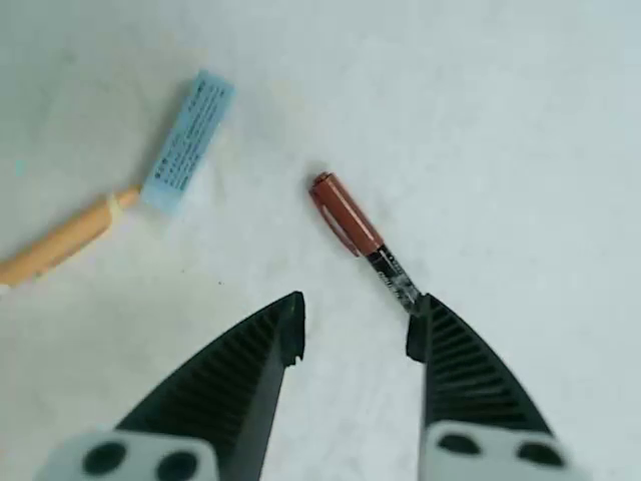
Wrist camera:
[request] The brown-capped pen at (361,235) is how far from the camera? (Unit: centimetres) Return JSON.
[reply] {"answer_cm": 22.1}
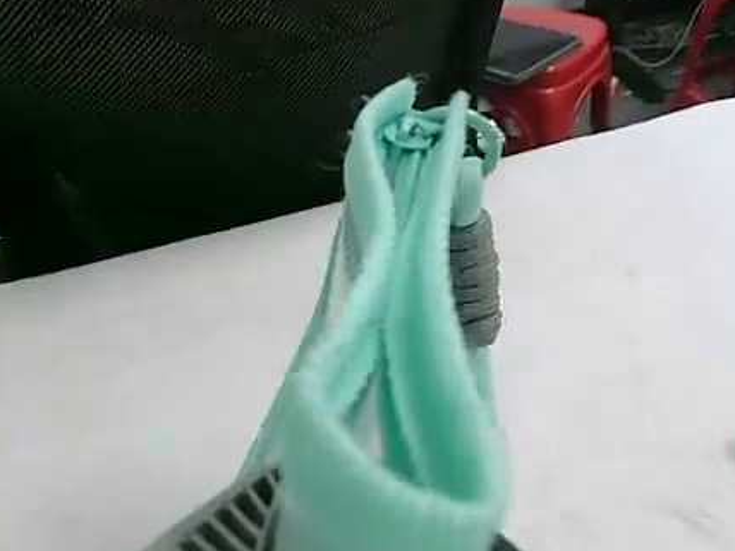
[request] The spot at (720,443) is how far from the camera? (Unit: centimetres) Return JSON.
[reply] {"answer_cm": 29.4}
